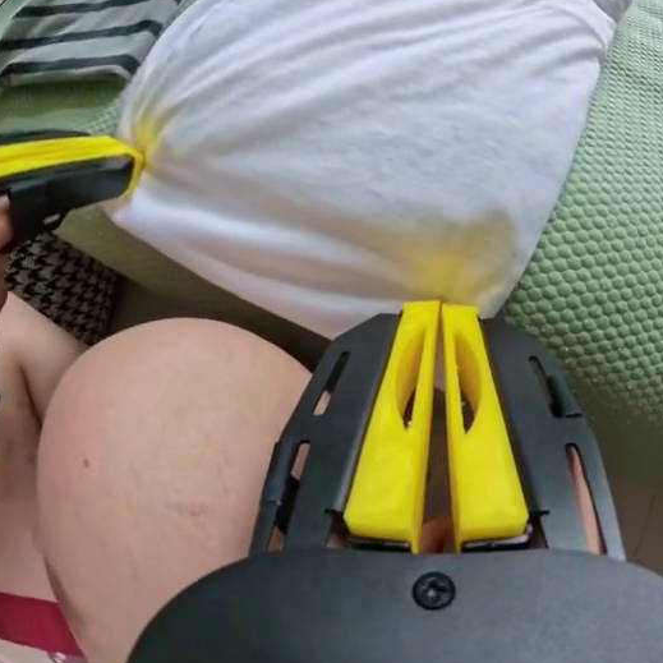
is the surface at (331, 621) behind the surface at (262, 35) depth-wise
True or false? false
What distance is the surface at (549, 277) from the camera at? The depth is 13.4 centimetres.
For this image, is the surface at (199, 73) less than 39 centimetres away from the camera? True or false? true
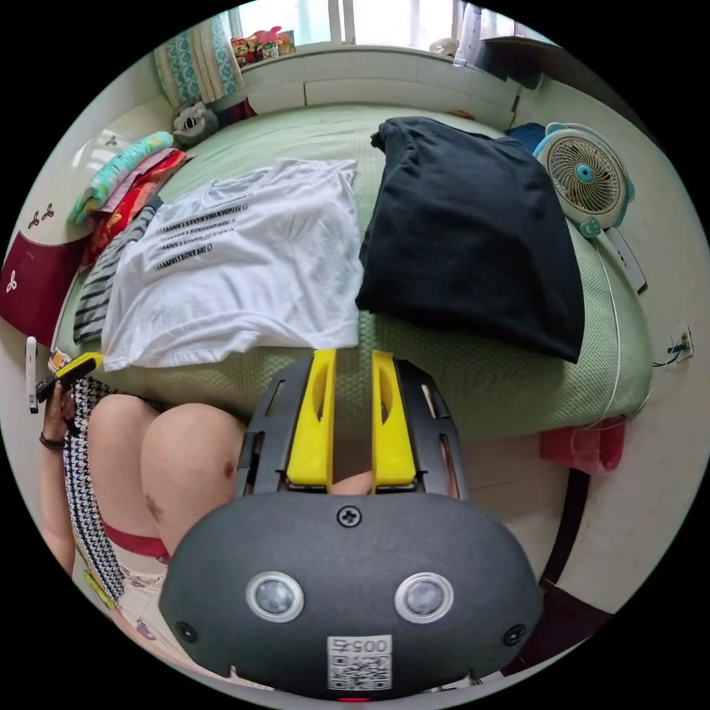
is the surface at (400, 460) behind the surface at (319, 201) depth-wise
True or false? false
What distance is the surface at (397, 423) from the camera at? The depth is 7.7 centimetres.
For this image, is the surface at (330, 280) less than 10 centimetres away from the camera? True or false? false
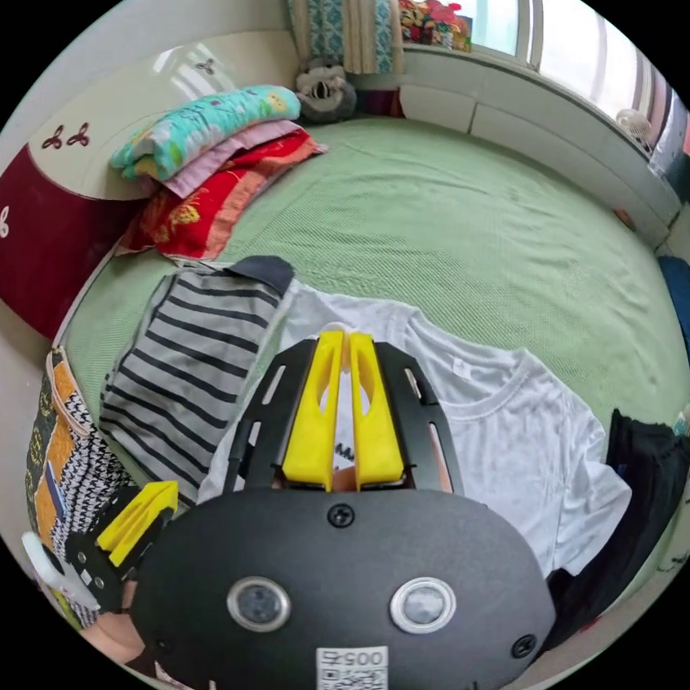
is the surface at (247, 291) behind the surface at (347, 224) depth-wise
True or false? false
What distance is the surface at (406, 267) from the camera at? The depth is 34.9 centimetres.
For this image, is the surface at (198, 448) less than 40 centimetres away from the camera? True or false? true
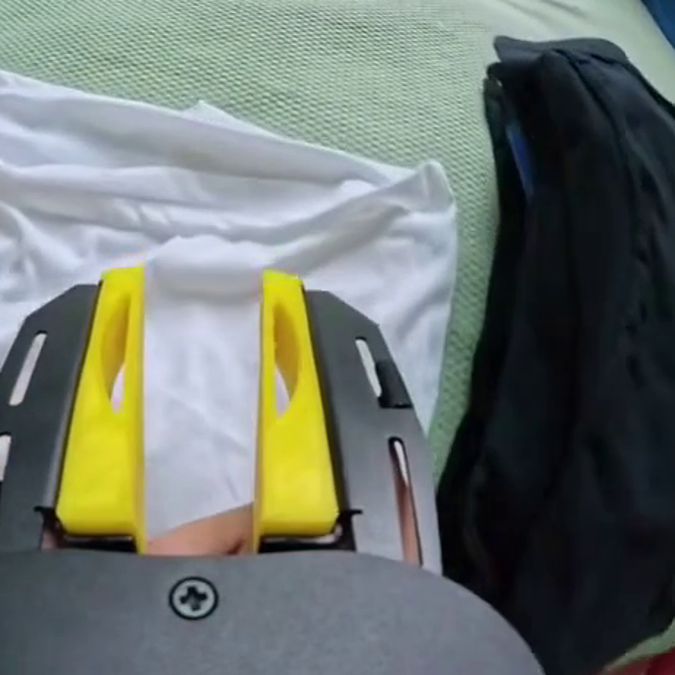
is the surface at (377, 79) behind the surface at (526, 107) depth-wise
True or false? true
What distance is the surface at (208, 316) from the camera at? The depth is 21.7 centimetres.
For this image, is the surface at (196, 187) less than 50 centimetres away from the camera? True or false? true
